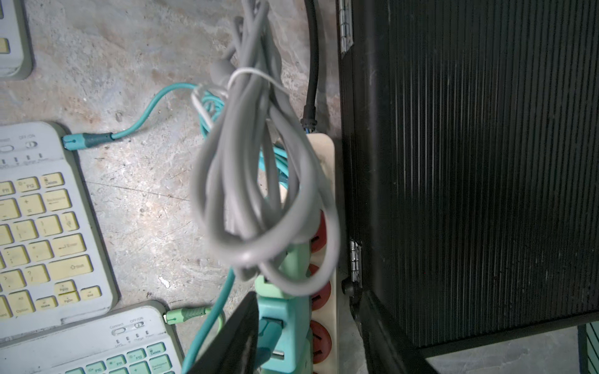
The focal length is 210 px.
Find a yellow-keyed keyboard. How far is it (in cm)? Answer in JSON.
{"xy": [55, 278], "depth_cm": 16.9}
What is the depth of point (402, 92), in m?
0.13
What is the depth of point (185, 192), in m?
0.18
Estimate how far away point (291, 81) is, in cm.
18.0
